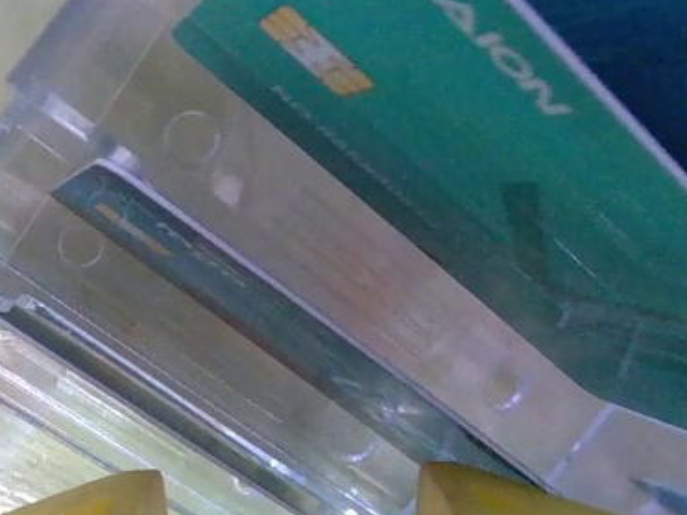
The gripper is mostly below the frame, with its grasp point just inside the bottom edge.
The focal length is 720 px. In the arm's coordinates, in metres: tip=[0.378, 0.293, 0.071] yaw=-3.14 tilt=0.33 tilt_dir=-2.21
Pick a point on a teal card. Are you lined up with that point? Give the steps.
Teal card: pixel (361, 24)
Where the gripper would land: (231, 350)
Error right in the picture ~ 0.001 m
Error up in the picture ~ 0.057 m
Picture right, in the arm's axes = (cos(yaw), sin(yaw)) = (cos(-3.14), sin(-3.14)) = (-1.000, -0.002)
Picture up, in the arm's axes = (-sin(yaw), cos(yaw)) = (0.002, -1.000)
Move = error right * picture right + error up * picture up = 0.001 * (-1.000, -0.002) + 0.057 * (0.002, -1.000) = (-0.001, -0.057) m
Target = tip + move = (0.378, 0.293) + (-0.001, -0.057) = (0.377, 0.236) m
Length of the move = sqrt((-0.001)**2 + (-0.057)**2) = 0.057 m
Lined up (within 0.02 m)? 0.057 >= 0.02, so no
